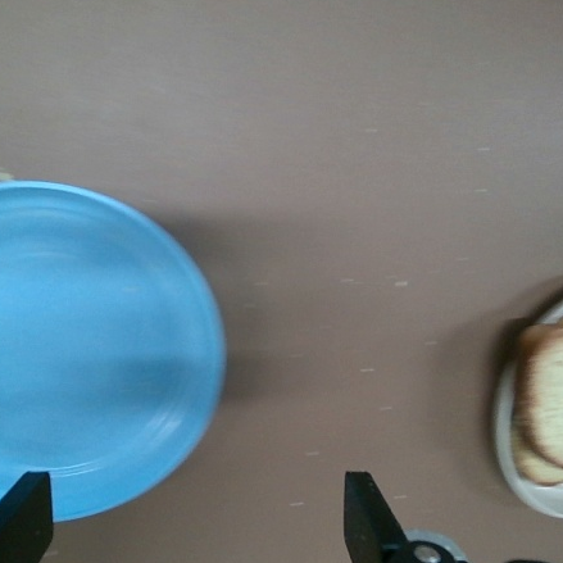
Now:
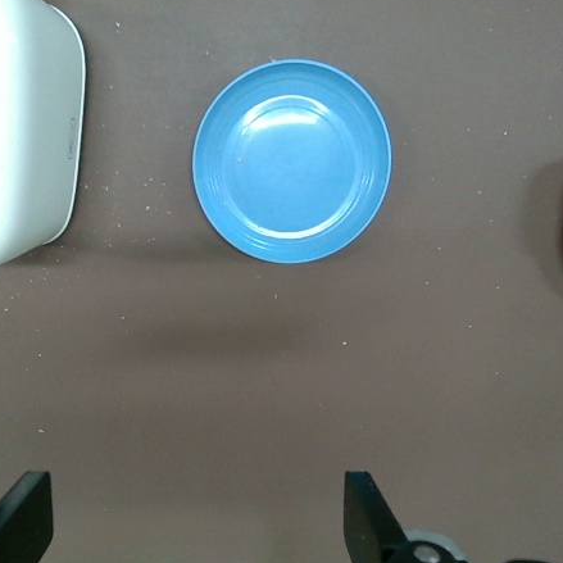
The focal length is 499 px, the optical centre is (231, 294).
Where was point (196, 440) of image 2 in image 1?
out of view
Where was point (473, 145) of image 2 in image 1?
[356, 302]
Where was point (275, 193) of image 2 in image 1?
[27, 396]
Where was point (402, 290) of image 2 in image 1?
[259, 518]
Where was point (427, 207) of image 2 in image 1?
[291, 396]
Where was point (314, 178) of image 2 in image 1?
[97, 369]
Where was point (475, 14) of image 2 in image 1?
[347, 105]
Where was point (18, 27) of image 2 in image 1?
out of view
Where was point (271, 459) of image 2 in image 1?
out of view
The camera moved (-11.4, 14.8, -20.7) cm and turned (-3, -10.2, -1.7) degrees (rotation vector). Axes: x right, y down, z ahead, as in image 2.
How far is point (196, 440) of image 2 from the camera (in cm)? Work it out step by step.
Match in image 1: out of view, so can't triangulate
Depth by eye ≈ 61.1 cm
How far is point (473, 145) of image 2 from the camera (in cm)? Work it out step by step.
Match in image 1: (356, 302)
Lens distortion: small
With the camera's turn undone = (356, 302) rotated by (3, 10.2, 1.7) degrees = (456, 281)
Parallax in y = 281 - 145 = 136 px
Pixels from centre = 281 - 294 = -13 px
Depth = (focal length * move down - pixels from centre * move ahead) / parallax = (499 * 14.8 - (-13) * (-20.7)) / 136 = (7385.2 - 269.1) / 136 = 7116.1 / 136 = 52.3 cm
